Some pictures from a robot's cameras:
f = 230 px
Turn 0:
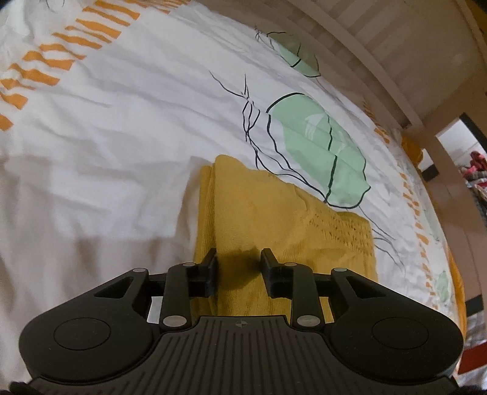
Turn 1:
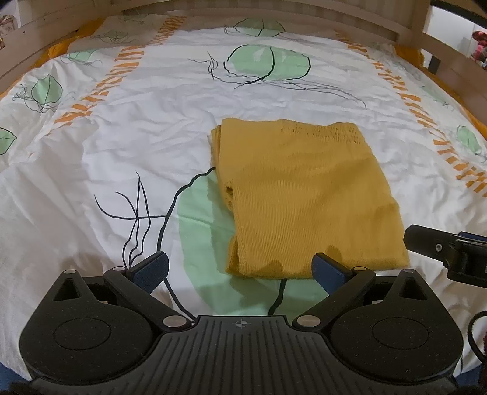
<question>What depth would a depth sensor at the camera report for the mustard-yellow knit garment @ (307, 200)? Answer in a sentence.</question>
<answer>The mustard-yellow knit garment @ (307, 200) lies at roughly 21.8 centimetres from the camera.</answer>
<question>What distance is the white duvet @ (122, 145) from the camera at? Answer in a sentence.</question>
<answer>Looking through the camera, the white duvet @ (122, 145) is about 30.9 centimetres away.</answer>
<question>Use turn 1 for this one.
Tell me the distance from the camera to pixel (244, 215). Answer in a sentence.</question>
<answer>The distance between the lens and pixel (244, 215) is 19.5 centimetres.</answer>
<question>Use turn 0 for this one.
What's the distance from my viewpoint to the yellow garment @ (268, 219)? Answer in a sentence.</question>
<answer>By my estimate, the yellow garment @ (268, 219) is 17.2 centimetres from the camera.</answer>
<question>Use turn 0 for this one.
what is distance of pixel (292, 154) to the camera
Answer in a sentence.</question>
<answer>The distance between the lens and pixel (292, 154) is 31.2 centimetres.</answer>
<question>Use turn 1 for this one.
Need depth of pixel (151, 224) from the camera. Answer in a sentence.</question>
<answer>Pixel (151, 224) is at a depth of 23.1 centimetres.</answer>
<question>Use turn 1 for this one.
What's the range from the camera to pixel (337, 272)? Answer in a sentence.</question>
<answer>Pixel (337, 272) sits 9.9 centimetres from the camera.</answer>
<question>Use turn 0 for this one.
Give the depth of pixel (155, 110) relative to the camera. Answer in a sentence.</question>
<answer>The camera is separated from pixel (155, 110) by 19.4 centimetres.</answer>
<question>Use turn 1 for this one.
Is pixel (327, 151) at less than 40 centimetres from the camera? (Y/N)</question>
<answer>Y</answer>
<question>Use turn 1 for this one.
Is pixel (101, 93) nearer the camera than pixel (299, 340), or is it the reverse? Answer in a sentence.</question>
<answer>Looking at pixel (101, 93) and pixel (299, 340), what sits nearer the lens is pixel (299, 340).</answer>
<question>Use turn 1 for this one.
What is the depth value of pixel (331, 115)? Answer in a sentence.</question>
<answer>The range from the camera to pixel (331, 115) is 37.5 centimetres.</answer>
